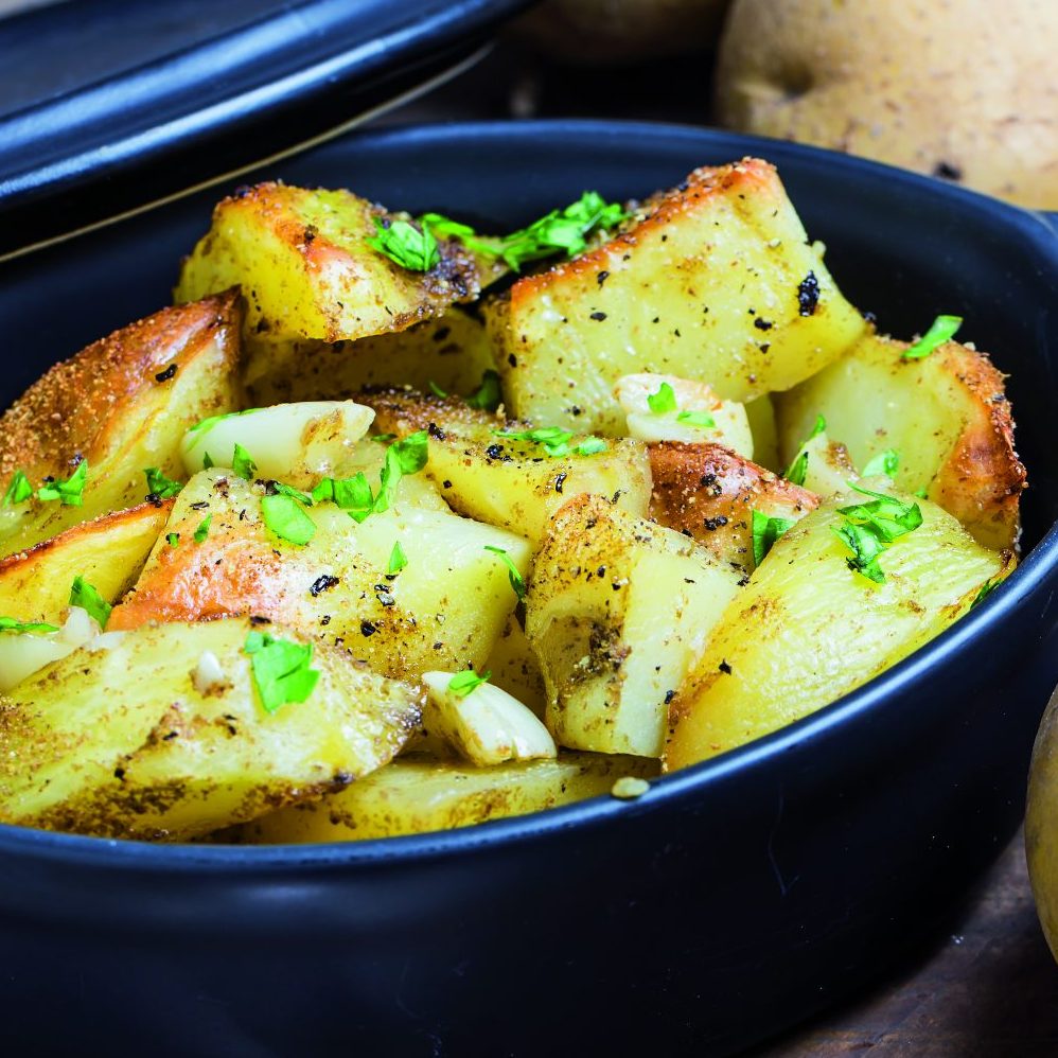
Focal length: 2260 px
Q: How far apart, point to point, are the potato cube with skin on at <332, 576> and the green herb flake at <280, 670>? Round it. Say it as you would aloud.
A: Two centimetres.
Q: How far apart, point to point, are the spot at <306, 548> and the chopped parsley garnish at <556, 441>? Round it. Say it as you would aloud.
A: Four centimetres.
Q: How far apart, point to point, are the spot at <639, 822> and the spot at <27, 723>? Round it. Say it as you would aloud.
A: Seven centimetres.
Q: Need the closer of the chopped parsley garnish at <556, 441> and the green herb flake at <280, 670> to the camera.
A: The green herb flake.
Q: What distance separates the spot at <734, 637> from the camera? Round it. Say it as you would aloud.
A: Twenty-five centimetres.
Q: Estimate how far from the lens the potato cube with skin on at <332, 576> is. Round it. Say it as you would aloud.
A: Twenty-six centimetres.
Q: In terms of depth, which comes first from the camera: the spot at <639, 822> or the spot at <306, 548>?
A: The spot at <639, 822>.
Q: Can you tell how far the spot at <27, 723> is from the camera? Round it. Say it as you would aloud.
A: Twenty-five centimetres.
